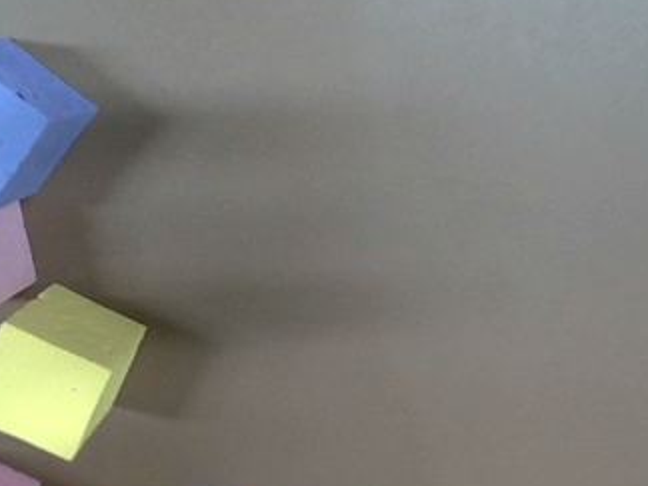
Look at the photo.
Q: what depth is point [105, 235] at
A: approximately 45.6 centimetres
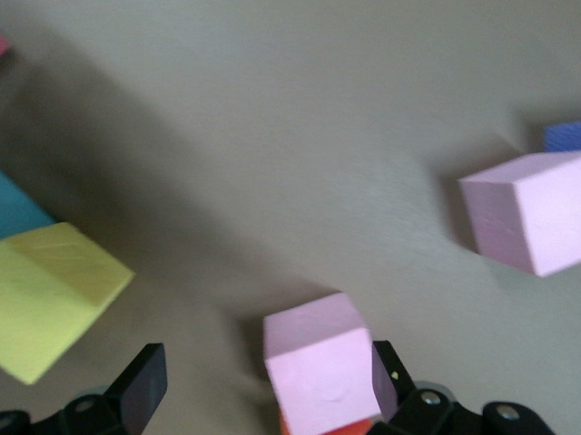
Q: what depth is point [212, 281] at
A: approximately 25.6 centimetres
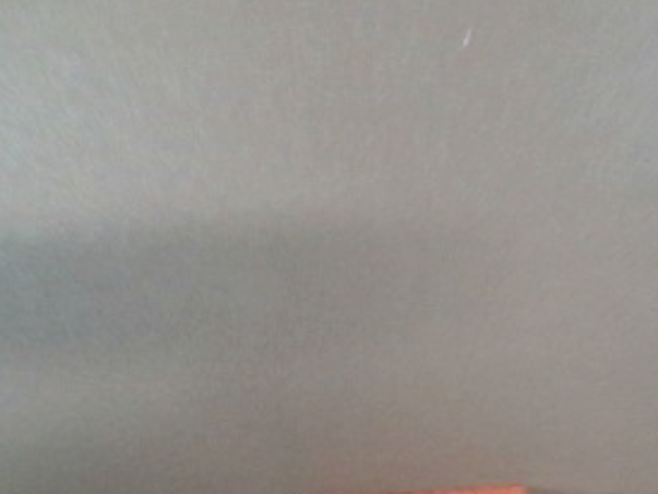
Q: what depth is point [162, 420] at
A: approximately 23.9 centimetres
